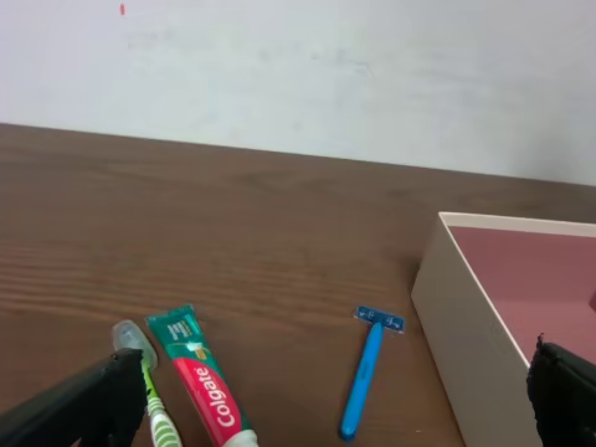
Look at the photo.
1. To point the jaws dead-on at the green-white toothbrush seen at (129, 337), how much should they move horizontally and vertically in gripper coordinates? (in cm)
You'd move 13.0 cm to the left and 10.8 cm down.
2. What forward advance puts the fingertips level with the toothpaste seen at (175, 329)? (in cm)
15.1 cm or so.
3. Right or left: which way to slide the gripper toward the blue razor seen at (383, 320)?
Right, as far as I can tell.
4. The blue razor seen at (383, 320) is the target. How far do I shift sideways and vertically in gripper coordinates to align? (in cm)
To line the gripper up with the blue razor seen at (383, 320) in its own frame, it should move 4.4 cm to the right and 14.6 cm down.
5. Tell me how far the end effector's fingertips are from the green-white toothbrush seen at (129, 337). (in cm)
About 21.3 cm straight-line.
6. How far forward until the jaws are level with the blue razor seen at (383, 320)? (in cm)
Roughly 19.3 cm.
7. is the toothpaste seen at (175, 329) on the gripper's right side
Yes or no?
no
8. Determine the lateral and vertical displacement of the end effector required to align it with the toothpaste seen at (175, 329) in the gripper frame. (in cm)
The sideways and vertical offset from the gripper's axis to the toothpaste seen at (175, 329) is 10.9 cm to the left and 12.0 cm down.
